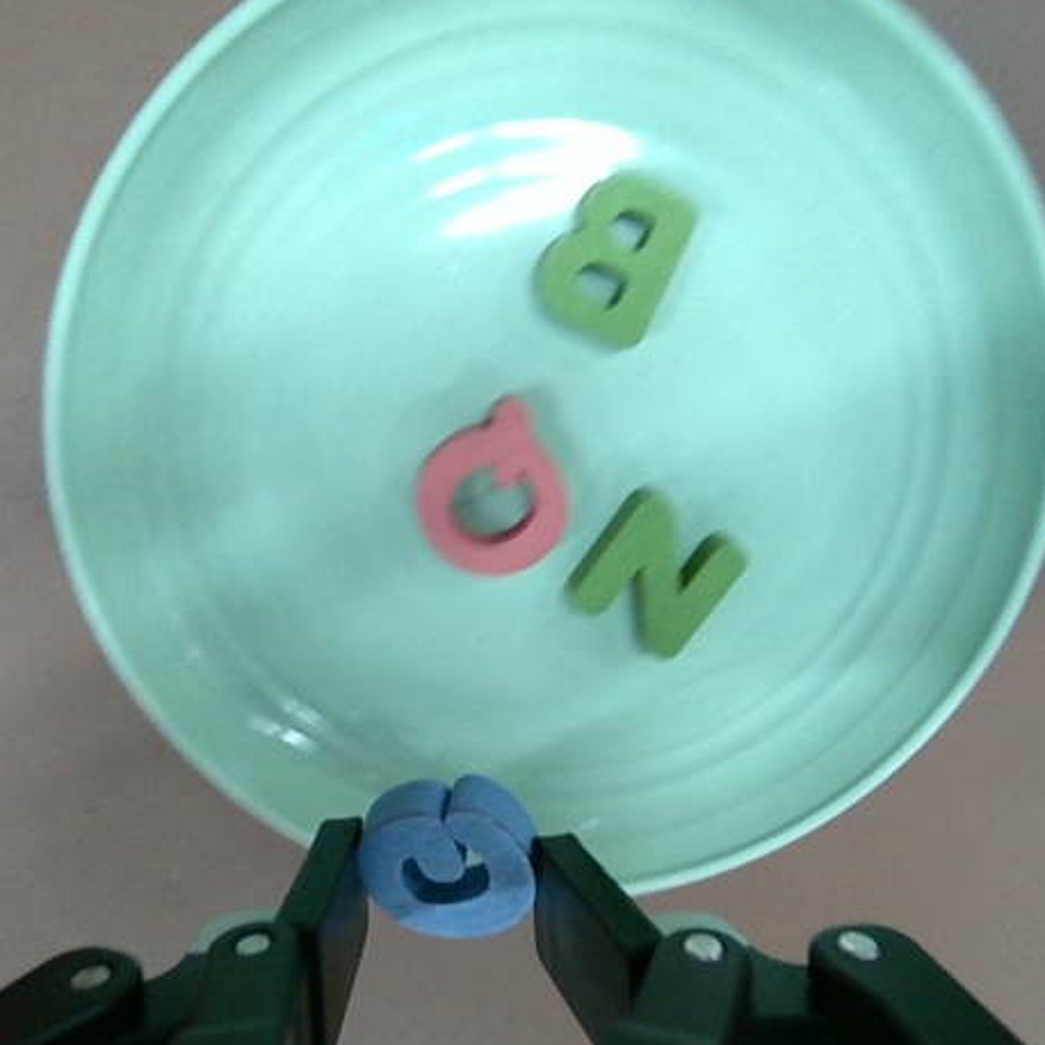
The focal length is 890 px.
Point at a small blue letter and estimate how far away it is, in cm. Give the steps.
Location: (446, 861)
Edge pixels: (359, 857), (530, 857)
Size in the image = 530 - 359 = 171 px
True size ~ 2.8 cm
Depth = focal length * true size / size in the image = 890 * 2.8 / 171 = 14.6 cm
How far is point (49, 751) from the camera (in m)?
0.218
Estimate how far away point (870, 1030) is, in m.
0.094
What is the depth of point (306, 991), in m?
0.119
